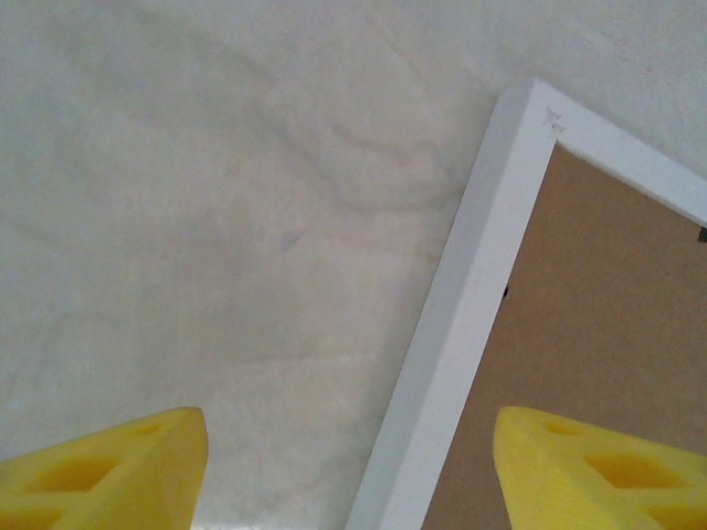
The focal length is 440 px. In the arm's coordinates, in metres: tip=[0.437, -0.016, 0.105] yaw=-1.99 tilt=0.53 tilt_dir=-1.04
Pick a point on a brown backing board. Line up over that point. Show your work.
Brown backing board: pixel (598, 341)
Spot straight below the gripper: (281, 350)
Error right in the image ≈ 0.144 m
Error up in the image ≈ -0.003 m
Image right, in the arm's axes = (cos(yaw), sin(yaw)) = (cos(-1.99), sin(-1.99)) = (-0.407, -0.913)
Image up, in the arm's axes = (-sin(yaw), cos(yaw)) = (0.913, -0.407)
Move = error right · image right + error up · image up = 0.144 · (-0.407, -0.913) + (-0.003) · (0.913, -0.407) = (-0.061, -0.130) m
New position = tip + move = (0.437, -0.016) + (-0.061, -0.130) = (0.376, -0.146) m
Distance to move = √((-0.061)² + (-0.130)²) = 0.144 m
Already lined up (within 0.02 m)? 0.144 ≥ 0.02, so no
